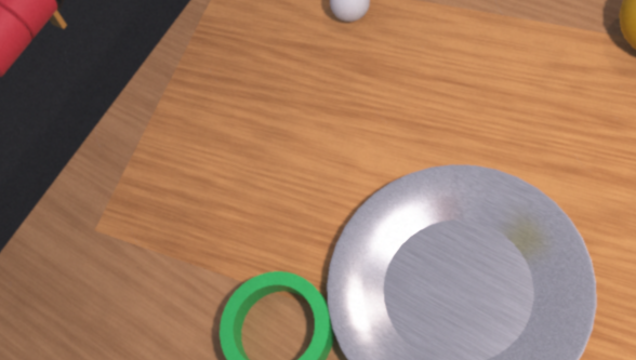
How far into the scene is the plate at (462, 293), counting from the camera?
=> 0.61 meters, roughly.
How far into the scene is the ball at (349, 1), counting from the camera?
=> 0.73 meters, roughly.
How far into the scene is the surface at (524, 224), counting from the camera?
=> 0.62 meters, roughly.
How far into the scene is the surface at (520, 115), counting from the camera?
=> 0.67 meters, roughly.
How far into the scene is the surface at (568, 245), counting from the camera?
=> 0.60 meters, roughly.
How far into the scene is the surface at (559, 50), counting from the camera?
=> 0.69 meters, roughly.
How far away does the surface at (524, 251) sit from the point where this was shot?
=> Maybe 0.62 meters.
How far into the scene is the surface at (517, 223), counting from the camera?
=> 0.62 meters, roughly.
